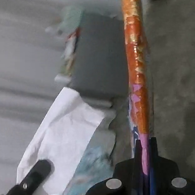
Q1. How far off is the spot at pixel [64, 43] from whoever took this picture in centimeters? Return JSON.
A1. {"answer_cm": 149}

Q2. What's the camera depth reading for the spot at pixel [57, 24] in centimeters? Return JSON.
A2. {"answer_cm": 134}

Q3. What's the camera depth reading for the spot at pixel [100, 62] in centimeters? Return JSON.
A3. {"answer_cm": 126}

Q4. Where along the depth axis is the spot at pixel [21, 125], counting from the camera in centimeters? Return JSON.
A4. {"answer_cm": 125}

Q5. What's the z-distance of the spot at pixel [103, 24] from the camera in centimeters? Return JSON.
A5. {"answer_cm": 129}

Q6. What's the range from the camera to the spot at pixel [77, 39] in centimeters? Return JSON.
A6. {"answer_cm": 125}

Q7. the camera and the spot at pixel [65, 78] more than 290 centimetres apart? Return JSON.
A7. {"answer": false}

